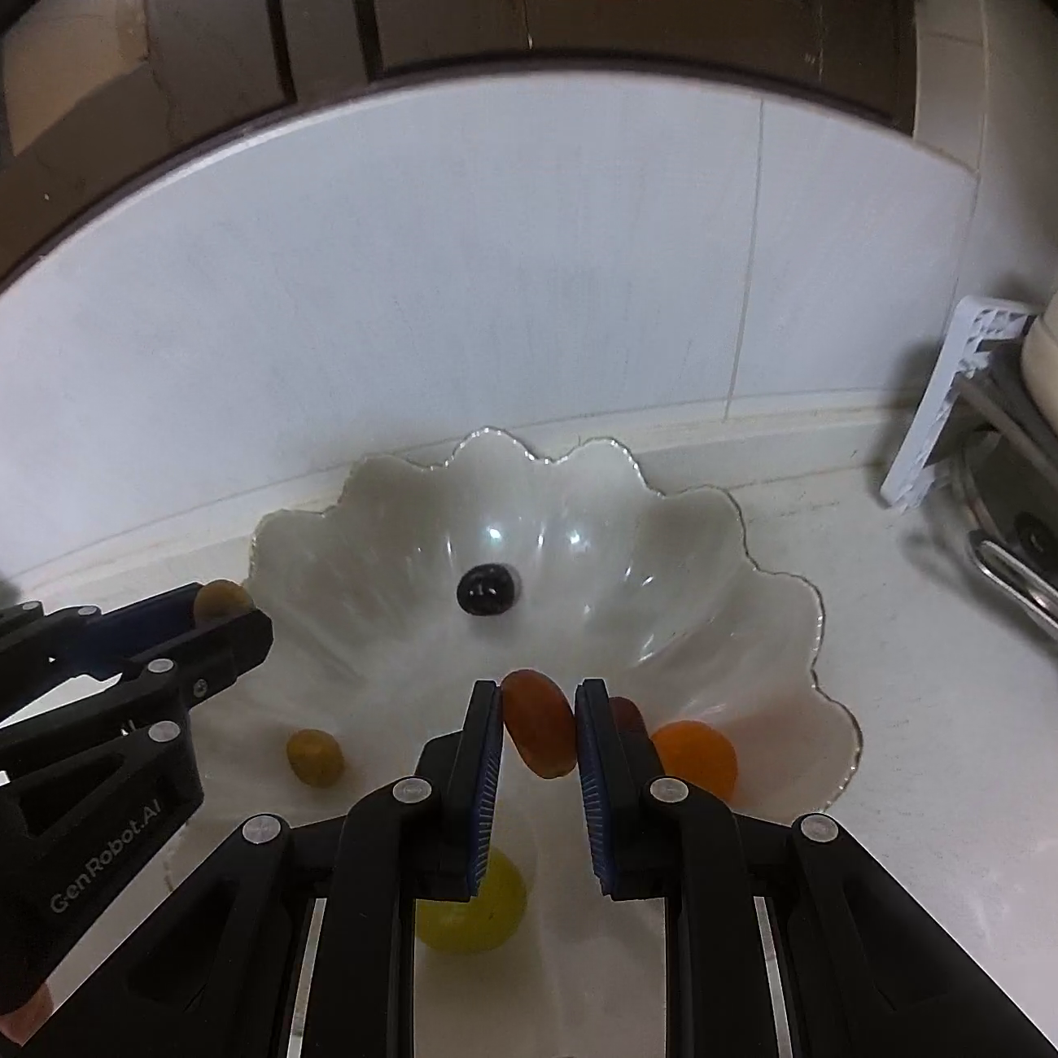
Query: width check, the dark berry vs 2 centimetres: is it wider
Yes or no?
Result: Yes.
Query: checking depth order, the oval red-orange fruit seen at (539,721) or the dark berry nearer the camera?
Result: oval red-orange fruit
Query: Looking at this photo, what's the depth of the small brown fruit seen at (316,758)? (Unit: cm)
Result: 19.8
Query: I need to know which of the orange fruit seen at (696,758) and the white scalloped bowl is farther from the camera.
Result: white scalloped bowl
